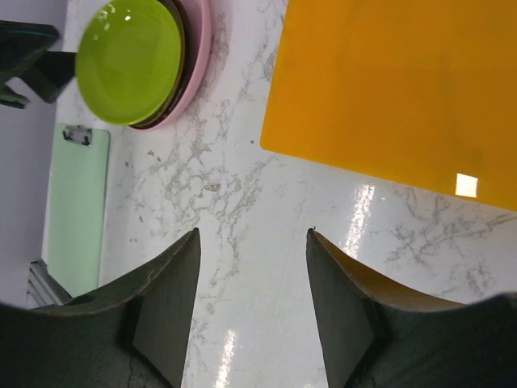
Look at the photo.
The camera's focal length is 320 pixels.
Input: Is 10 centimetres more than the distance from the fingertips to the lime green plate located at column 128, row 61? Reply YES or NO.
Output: NO
